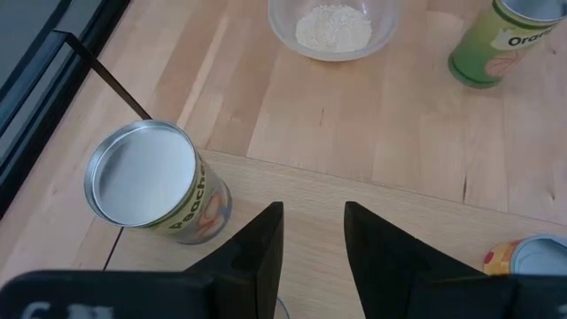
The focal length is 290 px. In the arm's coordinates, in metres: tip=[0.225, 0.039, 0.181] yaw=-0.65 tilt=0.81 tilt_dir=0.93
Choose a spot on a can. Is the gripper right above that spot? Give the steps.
Can: pixel (532, 255)
Where the gripper would land: (301, 263)
Offset right in the picture ≈ 0.168 m
Offset up in the picture ≈ 0.000 m
Picture right, in the arm's axes = (cos(yaw), sin(yaw)) = (cos(-0.65), sin(-0.65)) = (0.796, -0.605)
Picture up, in the arm's axes = (-sin(yaw), cos(yaw)) = (0.605, 0.796)
Move = offset right * picture right + offset up * picture up = 0.168 * (0.796, -0.605) + 0.000 * (0.605, 0.796) = (0.134, -0.102) m
Goal = tip + move = (0.225, 0.039) + (0.134, -0.102) = (0.359, -0.063) m
Distance to move = sqrt(0.134^2 + (-0.102)^2) = 0.168 m
Lined up (within 0.02 m)? 0.168 >= 0.02, so no
